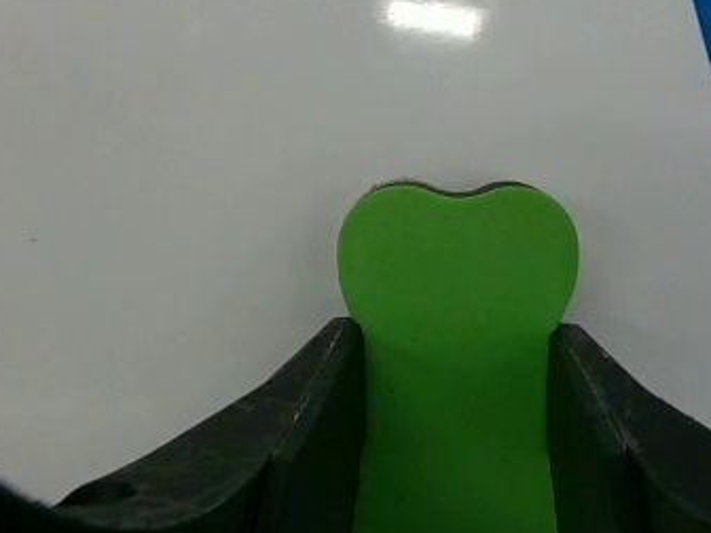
(1) How do the spot at pixel [470, 396] and the spot at pixel [623, 409] compare, which is closer to the camera?
Solution: spot at pixel [623, 409]
(2) How far off is the spot at pixel [32, 193] from whoever took this picture? (in cm) Number only.
Solution: 14.6
(3) How far back from the lens is the spot at pixel [496, 519]? (in cm) Number only.
Solution: 13.9
